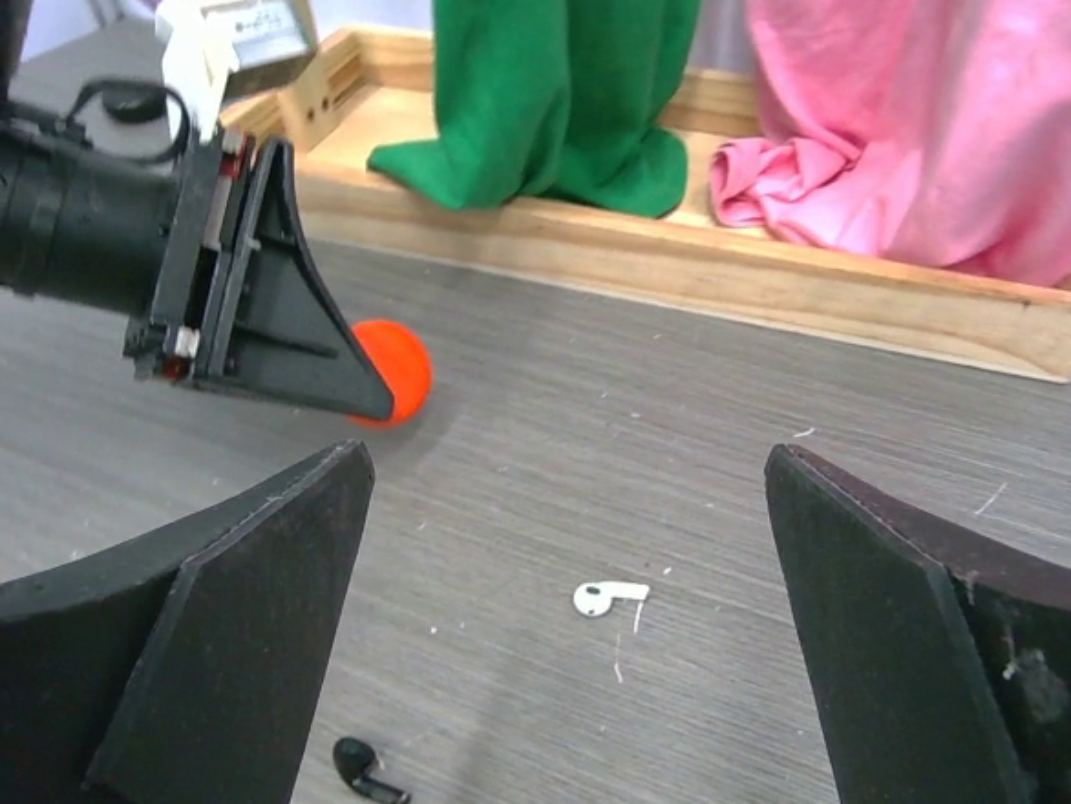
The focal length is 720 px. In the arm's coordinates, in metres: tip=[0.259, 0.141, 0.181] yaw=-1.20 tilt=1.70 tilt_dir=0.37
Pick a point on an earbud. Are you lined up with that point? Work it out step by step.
Earbud: at (594, 598)
Spot straight below the gripper: (566, 755)
Error right in the picture ≈ 0.012 m
Error up in the picture ≈ 0.061 m
Picture right, in the arm's axes = (cos(yaw), sin(yaw)) = (cos(-1.20), sin(-1.20)) = (0.362, -0.932)
Picture up, in the arm's axes = (-sin(yaw), cos(yaw)) = (0.932, 0.362)
Move = error right × picture right + error up × picture up = 0.012 × (0.362, -0.932) + 0.061 × (0.932, 0.362) = (0.061, 0.011) m
Goal = tip + move = (0.259, 0.141) + (0.061, 0.011) = (0.320, 0.152) m
Distance to move = √(0.061² + 0.011²) = 0.062 m
Lined up (within 0.02 m)? 0.062 ≥ 0.02, so no
